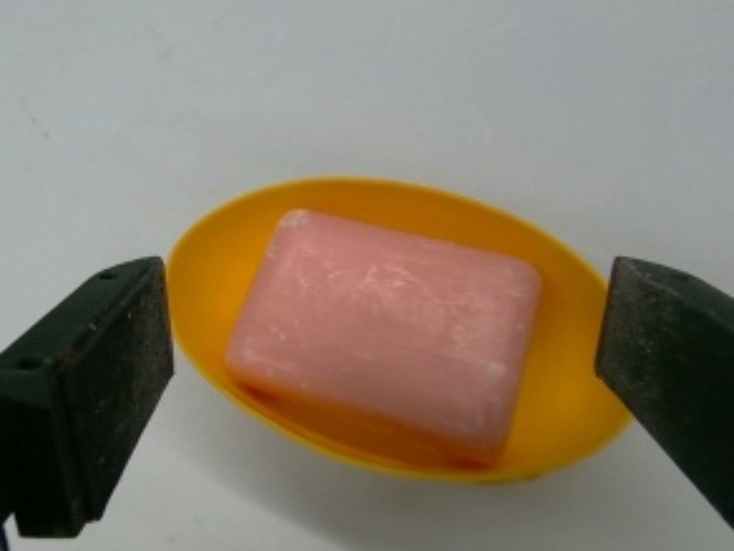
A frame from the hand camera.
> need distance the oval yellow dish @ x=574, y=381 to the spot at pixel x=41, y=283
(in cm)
I'd say 20.9 centimeters.
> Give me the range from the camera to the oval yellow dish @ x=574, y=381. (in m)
Close to 0.143 meters.
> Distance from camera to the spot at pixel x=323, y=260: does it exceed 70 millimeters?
yep
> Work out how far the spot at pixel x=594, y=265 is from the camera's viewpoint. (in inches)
Depth: 7.9 inches.
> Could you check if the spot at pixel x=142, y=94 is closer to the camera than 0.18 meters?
nope
